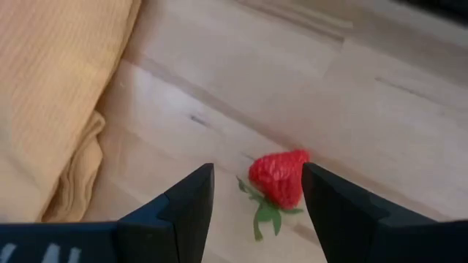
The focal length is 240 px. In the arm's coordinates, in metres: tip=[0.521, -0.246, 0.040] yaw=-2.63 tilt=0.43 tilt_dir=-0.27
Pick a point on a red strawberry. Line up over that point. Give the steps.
Red strawberry: at (278, 177)
Where the gripper would land: (269, 164)
Offset right in the image ≈ 0.005 m
Offset up in the image ≈ -0.007 m
Image right, in the arm's axes = (cos(yaw), sin(yaw)) = (cos(-2.63), sin(-2.63)) = (-0.872, -0.490)
Image up, in the arm's axes = (-sin(yaw), cos(yaw)) = (0.490, -0.872)
Move = offset right * image right + offset up * image up = 0.005 * (-0.872, -0.490) + (-0.007) * (0.490, -0.872) = (-0.008, 0.004) m
Goal = tip + move = (0.521, -0.246) + (-0.008, 0.004) = (0.513, -0.242) m
Distance to move = sqrt((-0.008)^2 + 0.004^2) = 0.009 m
Lined up before moving (within 0.02 m)? 0.009 < 0.02, so yes
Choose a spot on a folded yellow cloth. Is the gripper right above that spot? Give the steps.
Folded yellow cloth: at (50, 95)
Where the gripper would land: (269, 164)
Offset right in the image ≈ -0.135 m
Offset up in the image ≈ 0.039 m
Image right, in the arm's axes = (cos(yaw), sin(yaw)) = (cos(-2.63), sin(-2.63)) = (-0.872, -0.490)
Image up, in the arm's axes = (-sin(yaw), cos(yaw)) = (0.490, -0.872)
Move = offset right * image right + offset up * image up = -0.135 * (-0.872, -0.490) + 0.039 * (0.490, -0.872) = (0.137, 0.032) m
Goal = tip + move = (0.521, -0.246) + (0.137, 0.032) = (0.658, -0.214) m
Distance to move = sqrt(0.137^2 + 0.032^2) = 0.141 m
Lined up (within 0.02 m)? 0.141 >= 0.02, so no
